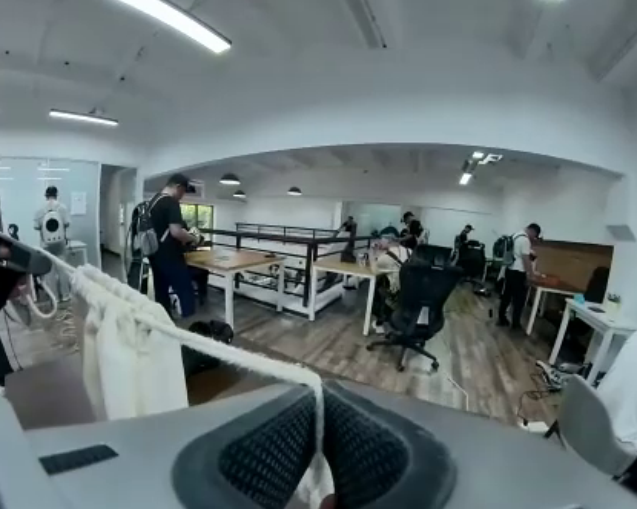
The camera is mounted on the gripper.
Input: The spot at (137, 161): less than 2.3 m from camera?
Output: no
Input: How far off is the spot at (332, 324) from whoever took this picture?
Output: 2.75 m
Input: what is distance of the spot at (244, 83) to the camera
Output: 3.01 m
